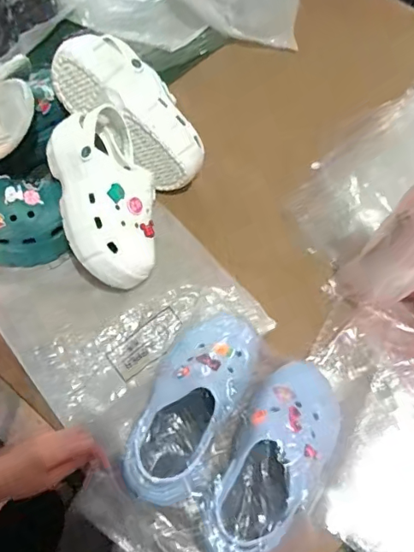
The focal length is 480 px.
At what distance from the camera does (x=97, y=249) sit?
2.128ft

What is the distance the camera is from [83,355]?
2.166 ft

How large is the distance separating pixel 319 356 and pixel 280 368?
93mm

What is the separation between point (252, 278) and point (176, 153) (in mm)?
211

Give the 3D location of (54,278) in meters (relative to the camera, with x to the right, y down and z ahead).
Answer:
(-0.235, 0.017, 0.723)

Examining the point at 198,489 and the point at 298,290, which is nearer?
the point at 198,489

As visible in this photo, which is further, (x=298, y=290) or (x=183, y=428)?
(x=298, y=290)

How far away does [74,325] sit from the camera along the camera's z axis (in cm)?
68.8

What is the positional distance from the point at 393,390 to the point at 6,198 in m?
0.575

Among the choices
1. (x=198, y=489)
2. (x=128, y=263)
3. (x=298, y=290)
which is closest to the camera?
(x=198, y=489)

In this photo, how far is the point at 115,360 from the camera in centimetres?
66.4

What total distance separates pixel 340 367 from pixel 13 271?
0.502 metres

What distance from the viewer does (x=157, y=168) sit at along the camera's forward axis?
29.69 inches

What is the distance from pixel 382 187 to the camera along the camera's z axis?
799mm

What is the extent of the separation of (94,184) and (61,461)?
0.366 metres

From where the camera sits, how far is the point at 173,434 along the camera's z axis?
0.538 meters

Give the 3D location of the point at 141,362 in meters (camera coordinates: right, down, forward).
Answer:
(-0.096, 0.133, 0.664)

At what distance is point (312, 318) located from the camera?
2.311 feet

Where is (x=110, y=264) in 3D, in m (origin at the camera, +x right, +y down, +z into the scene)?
(-0.134, -0.004, 0.655)

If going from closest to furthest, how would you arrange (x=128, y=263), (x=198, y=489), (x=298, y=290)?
(x=198, y=489) → (x=128, y=263) → (x=298, y=290)

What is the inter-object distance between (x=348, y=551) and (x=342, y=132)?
2.106 ft

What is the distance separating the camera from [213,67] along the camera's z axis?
92.6cm
